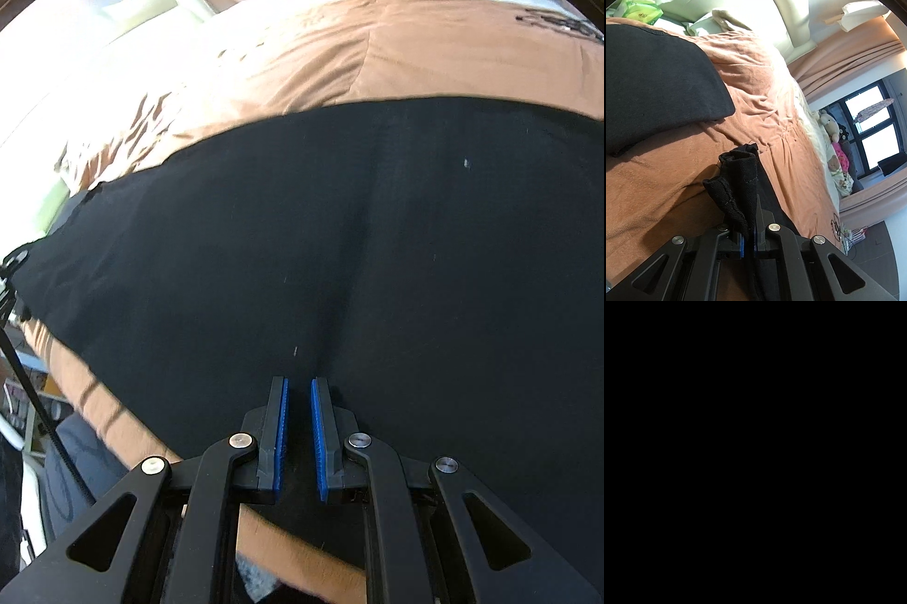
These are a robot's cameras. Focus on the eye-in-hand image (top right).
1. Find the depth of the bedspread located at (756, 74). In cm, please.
Around 39.8 centimetres.
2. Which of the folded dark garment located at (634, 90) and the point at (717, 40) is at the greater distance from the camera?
The point at (717, 40) sits farther back.
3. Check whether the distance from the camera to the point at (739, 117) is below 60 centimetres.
Yes
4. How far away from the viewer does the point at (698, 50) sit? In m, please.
0.247 metres.
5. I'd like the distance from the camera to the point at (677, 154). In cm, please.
The point at (677, 154) sits about 16.9 centimetres away.
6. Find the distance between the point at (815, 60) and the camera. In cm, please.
About 117.9 centimetres from the camera.
